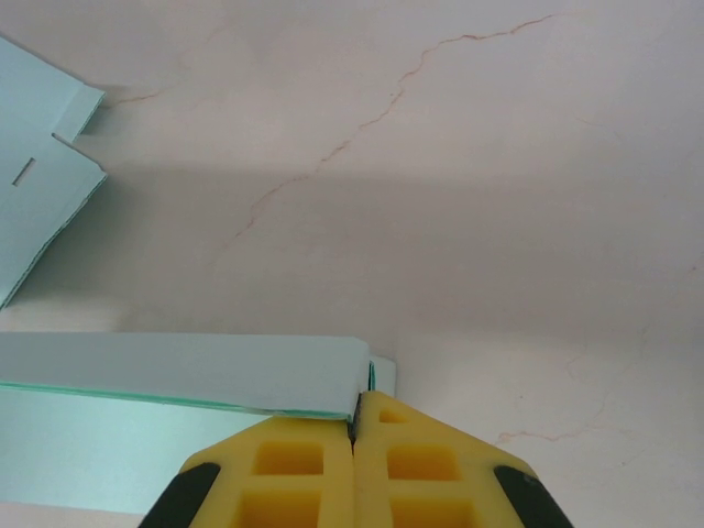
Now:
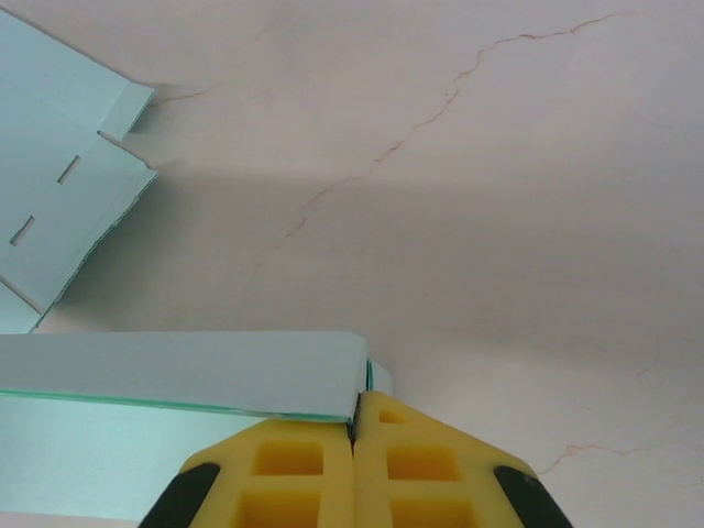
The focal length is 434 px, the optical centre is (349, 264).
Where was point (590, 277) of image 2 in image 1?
[525, 271]
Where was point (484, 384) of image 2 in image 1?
[423, 376]
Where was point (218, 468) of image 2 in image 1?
on the gripper
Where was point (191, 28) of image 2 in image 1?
[144, 29]
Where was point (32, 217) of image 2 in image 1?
out of view
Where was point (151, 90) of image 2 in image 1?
[102, 92]
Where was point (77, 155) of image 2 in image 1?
[32, 158]
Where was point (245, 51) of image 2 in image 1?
[197, 52]
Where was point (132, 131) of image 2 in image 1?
[84, 133]
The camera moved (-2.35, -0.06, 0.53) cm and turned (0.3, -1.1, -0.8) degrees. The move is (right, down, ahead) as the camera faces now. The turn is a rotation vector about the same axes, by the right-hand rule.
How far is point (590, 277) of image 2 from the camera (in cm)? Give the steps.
In image 1: (525, 271)
Lens distortion: small
Without the rotation = (525, 271) rotated by (-0.3, 1.1, 0.8) degrees = (535, 276)
Disparity in x = 535 - 590 = -55 px
Pixels from centre = 535 - 349 = 186 px
Depth = (focal length * move right - pixels from centre * move ahead) / disparity = (434 * (-2.35) - 186 * 0.53) / (-55) = (-1019.9 - 98.58) / (-55) = -1118.48 / (-55) = 20.3 cm
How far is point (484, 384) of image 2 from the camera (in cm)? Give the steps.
In image 1: (423, 376)
Lens distortion: small
Without the rotation = (423, 376) rotated by (-0.3, 1.1, 0.8) degrees = (430, 380)
Disparity in x = 430 - 484 = -54 px
Pixels from centre = 430 - 349 = 81 px
Depth = (focal length * move right - pixels from centre * move ahead) / disparity = (434 * (-2.35) - 81 * 0.53) / (-54) = (-1019.9 - 42.93) / (-54) = -1062.83 / (-54) = 19.7 cm
